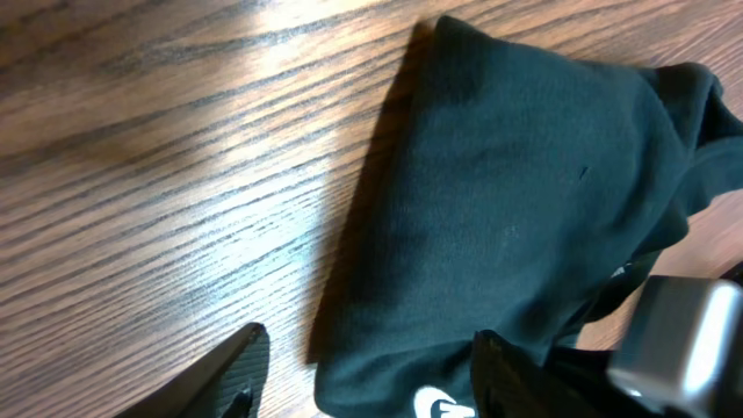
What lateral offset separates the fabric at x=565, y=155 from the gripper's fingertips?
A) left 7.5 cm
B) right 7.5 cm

B) right 7.5 cm

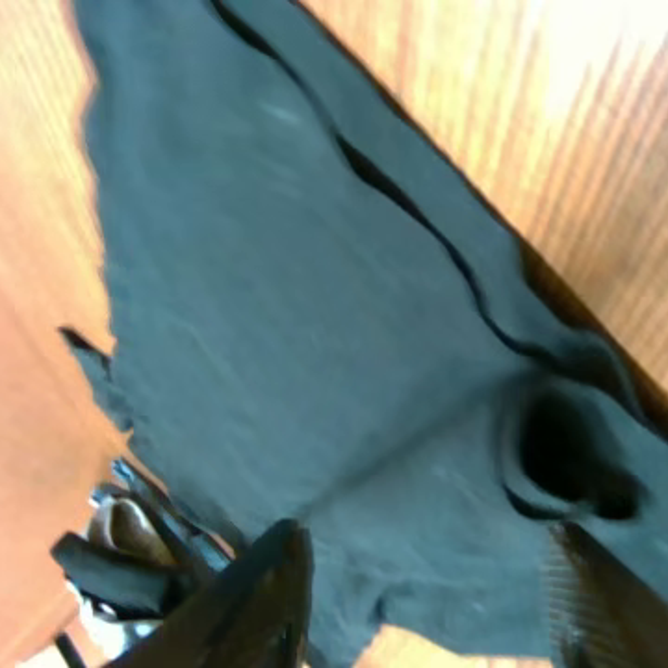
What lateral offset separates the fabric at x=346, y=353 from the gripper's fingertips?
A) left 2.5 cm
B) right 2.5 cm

A) left 2.5 cm

